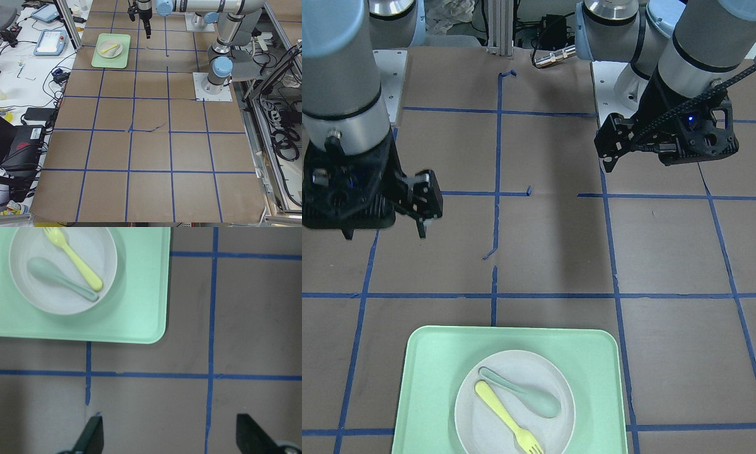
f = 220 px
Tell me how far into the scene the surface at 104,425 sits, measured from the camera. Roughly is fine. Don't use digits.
Forty-four centimetres
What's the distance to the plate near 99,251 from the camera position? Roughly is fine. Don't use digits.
Forty-two centimetres
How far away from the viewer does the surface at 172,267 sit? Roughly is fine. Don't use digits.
Forty-three centimetres
